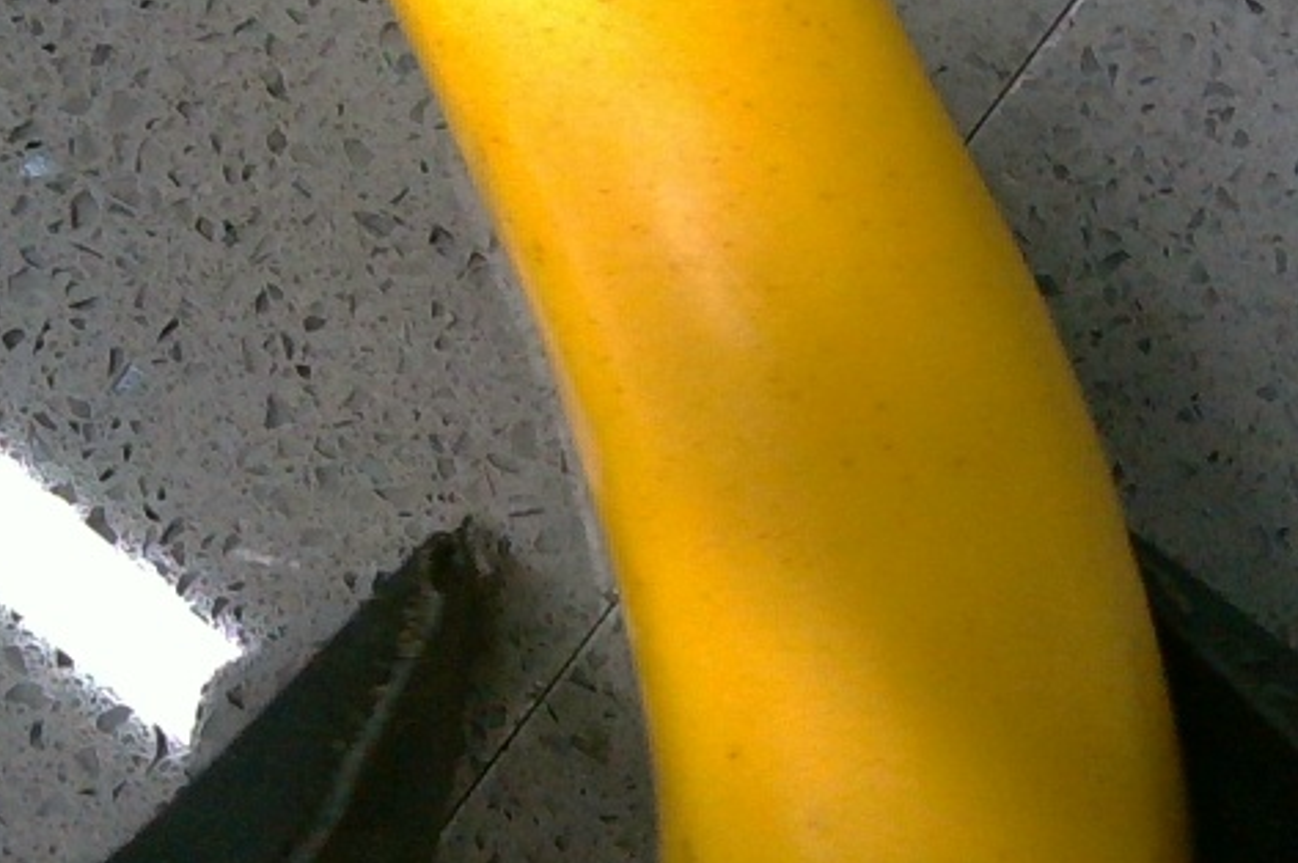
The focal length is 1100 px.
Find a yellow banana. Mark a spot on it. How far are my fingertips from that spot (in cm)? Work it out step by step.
Where the fingertips would meet: pixel (728, 556), depth ≈ 10.0 cm
Yellow banana: pixel (900, 666), depth ≈ 6.5 cm
Forward = object depth − fingertip depth = 6.5 − 10.0 = -3.5 cm
Right of the fingertips ≈ 0.8 cm
Down from the fingertips ≈ -0.1 cm
Total distance = √(forward² + right² + down²) = √((-3.5)² + 0.8² + (-0.1)²) = 3.6 cm
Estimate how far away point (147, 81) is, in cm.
11.2
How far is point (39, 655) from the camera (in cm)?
10.2
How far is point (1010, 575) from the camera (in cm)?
6.8
